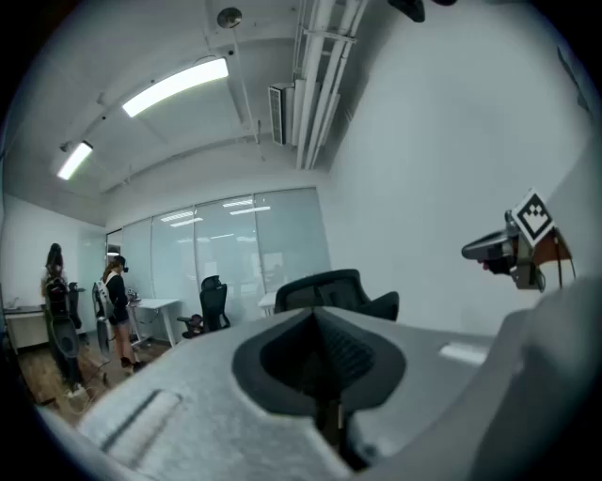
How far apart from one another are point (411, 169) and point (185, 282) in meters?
3.099

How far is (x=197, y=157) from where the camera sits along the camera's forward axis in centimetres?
214.0

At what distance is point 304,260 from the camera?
82.87 inches

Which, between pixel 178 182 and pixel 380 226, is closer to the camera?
pixel 380 226

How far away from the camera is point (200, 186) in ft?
6.786

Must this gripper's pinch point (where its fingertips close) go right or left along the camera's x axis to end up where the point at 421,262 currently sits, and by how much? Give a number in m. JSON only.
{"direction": "right", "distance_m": 0.832}

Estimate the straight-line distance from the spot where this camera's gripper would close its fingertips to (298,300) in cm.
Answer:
30.2

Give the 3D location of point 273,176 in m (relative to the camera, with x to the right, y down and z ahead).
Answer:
(-0.548, -1.077, 2.235)

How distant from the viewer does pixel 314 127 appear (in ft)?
4.791

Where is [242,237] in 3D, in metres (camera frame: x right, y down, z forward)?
(-0.969, -0.042, 2.051)

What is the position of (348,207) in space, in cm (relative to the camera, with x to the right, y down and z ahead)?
(58.5, -45.3, 187.9)

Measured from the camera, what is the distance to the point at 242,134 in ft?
6.244

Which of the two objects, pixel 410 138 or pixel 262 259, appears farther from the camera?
pixel 262 259

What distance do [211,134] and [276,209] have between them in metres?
1.694

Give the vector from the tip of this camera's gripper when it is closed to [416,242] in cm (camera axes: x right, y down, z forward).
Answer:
(80.5, -3.2, 78.4)

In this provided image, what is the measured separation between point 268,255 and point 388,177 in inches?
70.23

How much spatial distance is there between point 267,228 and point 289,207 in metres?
0.482

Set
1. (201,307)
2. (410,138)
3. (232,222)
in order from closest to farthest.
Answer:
(410,138) → (201,307) → (232,222)

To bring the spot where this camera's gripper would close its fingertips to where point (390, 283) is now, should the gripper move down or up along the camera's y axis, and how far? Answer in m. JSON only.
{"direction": "down", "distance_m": 0.367}

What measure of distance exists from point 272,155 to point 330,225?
1.639 meters

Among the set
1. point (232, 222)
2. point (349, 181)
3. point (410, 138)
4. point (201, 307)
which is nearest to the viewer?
point (410, 138)

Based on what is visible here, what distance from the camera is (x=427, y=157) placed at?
2.135 feet

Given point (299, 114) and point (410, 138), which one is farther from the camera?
point (299, 114)

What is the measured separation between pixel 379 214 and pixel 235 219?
1985 mm

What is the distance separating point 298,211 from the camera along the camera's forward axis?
7.244 feet

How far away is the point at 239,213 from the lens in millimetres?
2098

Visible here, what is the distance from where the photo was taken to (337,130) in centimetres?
171.7
